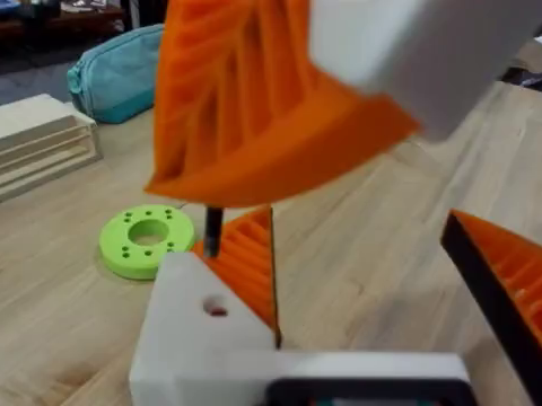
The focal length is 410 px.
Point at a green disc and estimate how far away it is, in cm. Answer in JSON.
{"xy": [149, 230], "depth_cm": 40.9}
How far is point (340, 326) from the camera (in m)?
0.344
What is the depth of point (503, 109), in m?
0.730
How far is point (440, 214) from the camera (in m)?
0.475
